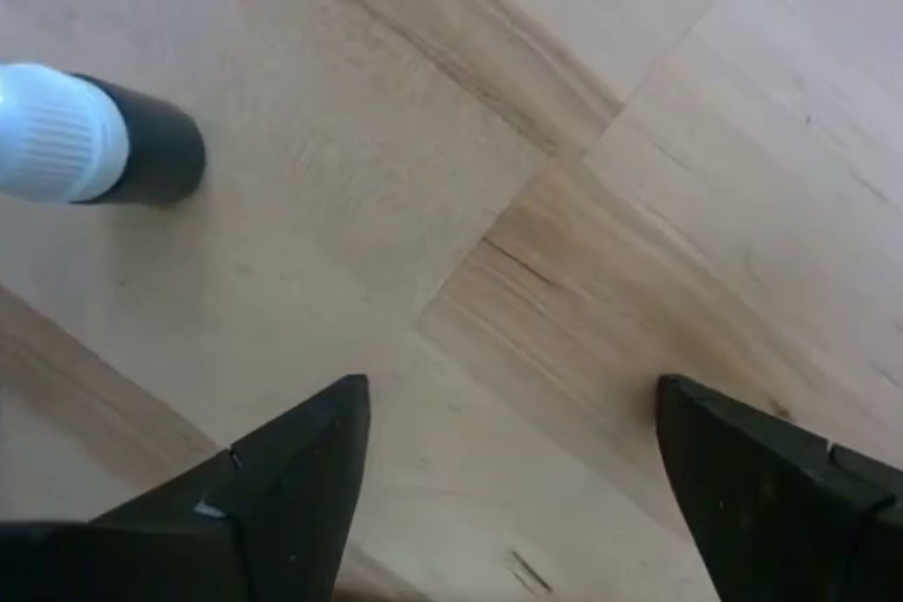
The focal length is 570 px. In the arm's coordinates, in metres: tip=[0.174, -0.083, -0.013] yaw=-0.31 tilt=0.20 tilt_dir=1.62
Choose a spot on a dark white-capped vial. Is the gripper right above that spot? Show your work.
Dark white-capped vial: at (49, 136)
Spot straight below the gripper: (526, 403)
Gap right in the picture ~ -0.060 m
Gap up in the picture ~ 0.046 m
Picture right, in the arm's axes = (cos(yaw), sin(yaw)) = (cos(-0.31), sin(-0.31)) = (0.952, -0.305)
Picture up, in the arm's axes = (-sin(yaw), cos(yaw)) = (0.305, 0.952)
Move = gap right * picture right + gap up * picture up = -0.060 * (0.952, -0.305) + 0.046 * (0.305, 0.952) = (-0.043, 0.062) m
Goal = tip + move = (0.174, -0.083) + (-0.043, 0.062) = (0.131, -0.021) m
Distance to move = sqrt((-0.043)**2 + 0.062**2) = 0.075 m
Lined up (within 0.02 m)? 0.075 >= 0.02, so no
